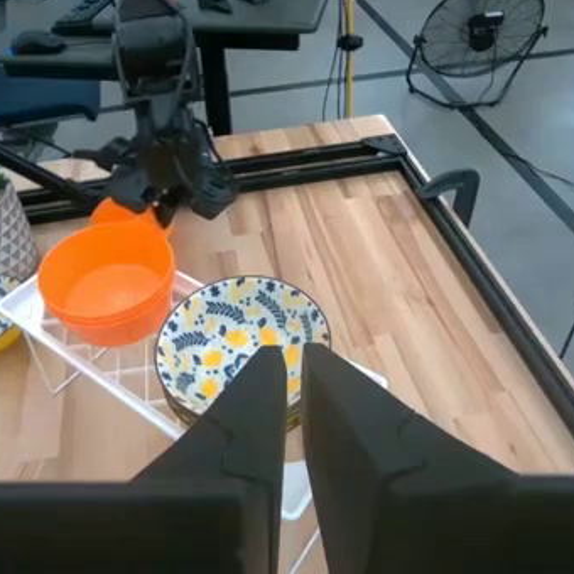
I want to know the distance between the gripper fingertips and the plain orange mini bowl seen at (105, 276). approximately 43.9 centimeters
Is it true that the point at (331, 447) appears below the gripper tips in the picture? yep
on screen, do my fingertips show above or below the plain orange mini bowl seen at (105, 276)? below
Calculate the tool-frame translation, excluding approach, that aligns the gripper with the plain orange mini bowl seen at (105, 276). left 14.1 centimeters / down 13.1 centimeters
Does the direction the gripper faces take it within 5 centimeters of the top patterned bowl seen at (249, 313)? nope
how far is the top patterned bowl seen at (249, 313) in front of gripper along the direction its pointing approximately 29.7 centimeters
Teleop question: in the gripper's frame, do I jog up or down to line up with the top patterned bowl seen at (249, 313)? down
